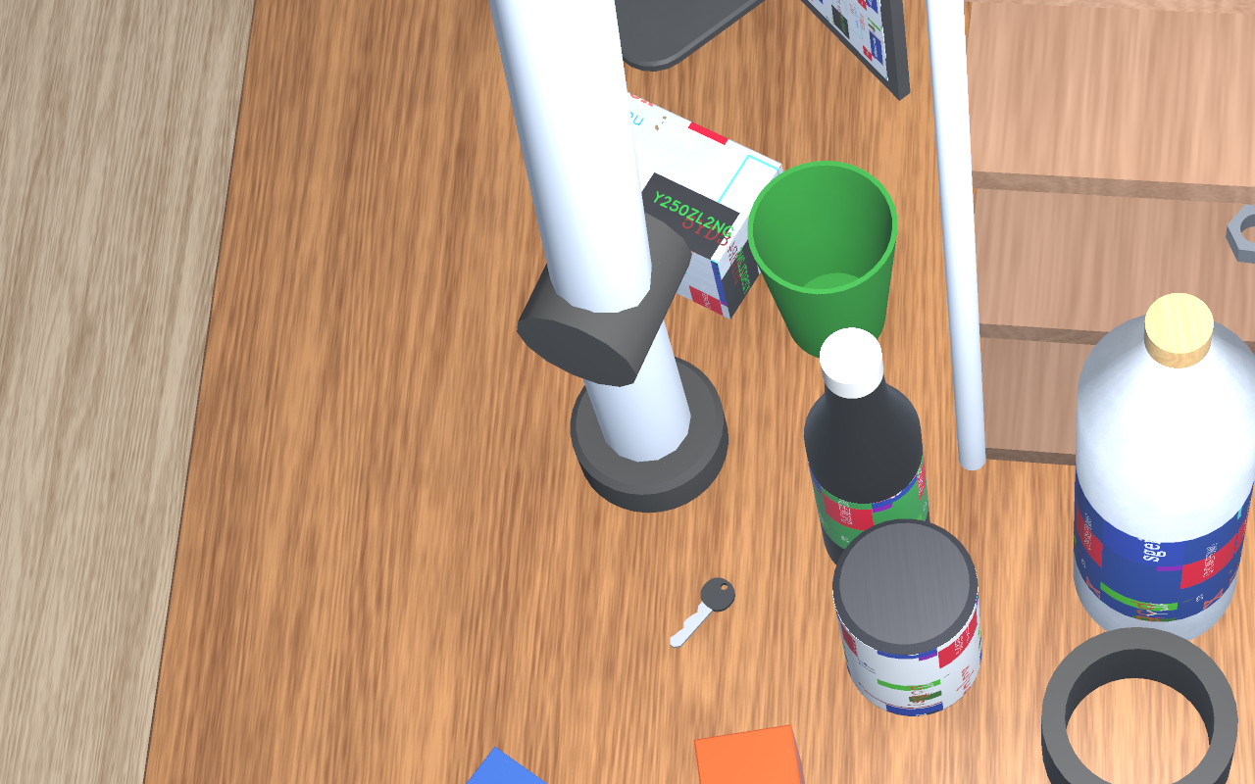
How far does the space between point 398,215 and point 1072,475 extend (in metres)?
0.43

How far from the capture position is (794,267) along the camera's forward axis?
159.3cm

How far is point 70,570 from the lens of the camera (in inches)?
98.90

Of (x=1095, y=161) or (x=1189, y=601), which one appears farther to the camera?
(x=1189, y=601)

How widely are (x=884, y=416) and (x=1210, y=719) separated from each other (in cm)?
24.7

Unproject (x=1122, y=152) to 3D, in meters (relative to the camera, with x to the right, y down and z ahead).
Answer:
(0.222, -0.108, 1.252)

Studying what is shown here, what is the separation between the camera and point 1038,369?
1559 mm

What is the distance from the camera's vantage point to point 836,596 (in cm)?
142.3

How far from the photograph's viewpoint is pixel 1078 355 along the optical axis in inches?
61.41

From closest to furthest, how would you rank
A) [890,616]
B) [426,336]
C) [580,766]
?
1. [890,616]
2. [580,766]
3. [426,336]

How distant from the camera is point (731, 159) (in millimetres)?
1576

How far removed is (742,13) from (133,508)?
40.88 inches

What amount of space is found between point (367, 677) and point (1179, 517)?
0.48 m

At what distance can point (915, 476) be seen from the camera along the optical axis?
1437 millimetres

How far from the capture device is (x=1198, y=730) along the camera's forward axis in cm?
147.9

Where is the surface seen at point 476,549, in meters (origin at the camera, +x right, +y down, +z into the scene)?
(-0.085, 0.089, 1.578)

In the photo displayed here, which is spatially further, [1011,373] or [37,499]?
[37,499]
